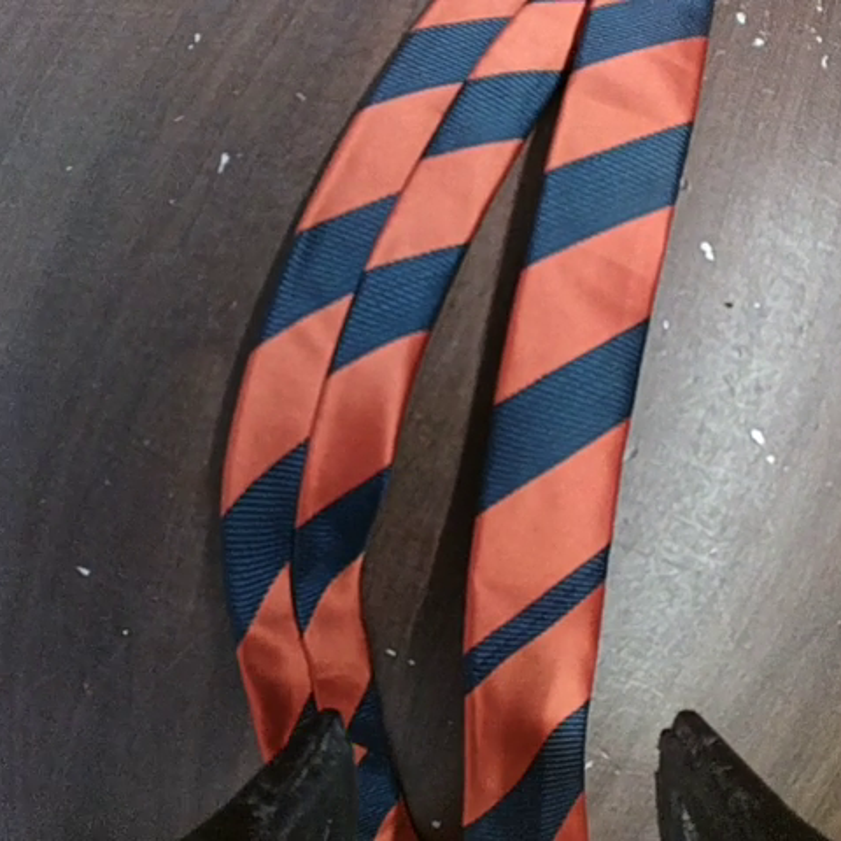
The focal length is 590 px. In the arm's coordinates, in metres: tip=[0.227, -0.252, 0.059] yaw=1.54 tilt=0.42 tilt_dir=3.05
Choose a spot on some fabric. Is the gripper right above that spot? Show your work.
Fabric: at (440, 130)
Spot straight below the gripper: (501, 656)
Error right in the image ~ -0.016 m
Error up in the image ~ 0.130 m
Image right, in the arm's axes = (cos(yaw), sin(yaw)) = (cos(1.54), sin(1.54)) = (0.031, 1.000)
Image up, in the arm's axes = (-sin(yaw), cos(yaw)) = (-1.000, 0.031)
Move = error right * image right + error up * image up = -0.016 * (0.031, 1.000) + 0.130 * (-1.000, 0.031) = (-0.130, -0.012) m
Goal = tip + move = (0.227, -0.252) + (-0.130, -0.012) = (0.097, -0.264) m
Distance to move = sqrt((-0.130)**2 + (-0.012)**2) = 0.131 m
Lined up (within 0.02 m)? 0.131 >= 0.02, so no
